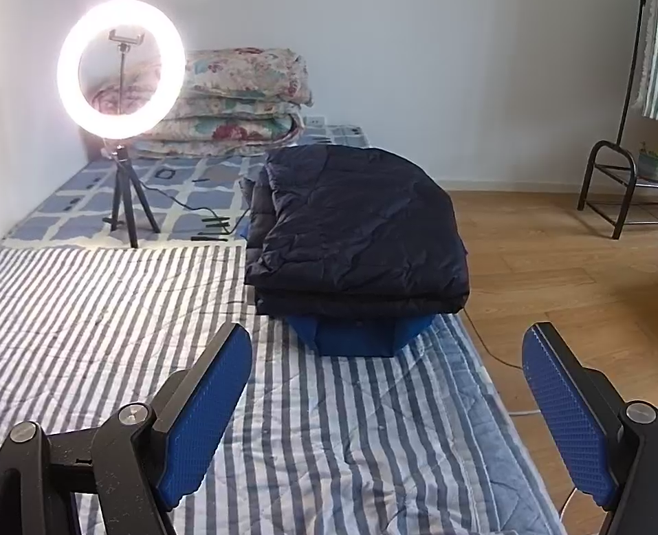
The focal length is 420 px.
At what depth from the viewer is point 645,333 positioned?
3.259 feet

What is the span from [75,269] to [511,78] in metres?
1.821

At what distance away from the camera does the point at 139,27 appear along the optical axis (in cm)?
64.4

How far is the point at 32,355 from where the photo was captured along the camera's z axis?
0.502 meters

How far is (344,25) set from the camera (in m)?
1.528

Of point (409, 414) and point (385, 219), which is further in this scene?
point (385, 219)

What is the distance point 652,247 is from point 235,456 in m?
1.814

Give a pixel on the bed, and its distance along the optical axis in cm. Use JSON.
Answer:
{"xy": [52, 308], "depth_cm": 59.9}

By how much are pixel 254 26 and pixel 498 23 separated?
105.7 centimetres

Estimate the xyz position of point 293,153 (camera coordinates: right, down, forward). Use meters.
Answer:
(-0.060, -0.188, 0.685)

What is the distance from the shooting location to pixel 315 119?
1733 millimetres

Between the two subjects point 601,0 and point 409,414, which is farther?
point 601,0

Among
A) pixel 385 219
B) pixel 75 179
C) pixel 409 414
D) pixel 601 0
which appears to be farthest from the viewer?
pixel 601 0

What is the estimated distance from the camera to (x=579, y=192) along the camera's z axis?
1.923 metres

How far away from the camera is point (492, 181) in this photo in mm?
1910

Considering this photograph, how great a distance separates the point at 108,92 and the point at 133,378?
3.389 feet

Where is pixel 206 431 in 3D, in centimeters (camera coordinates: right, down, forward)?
(-3.0, 4.0, 9.4)

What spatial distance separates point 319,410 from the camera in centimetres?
48.2
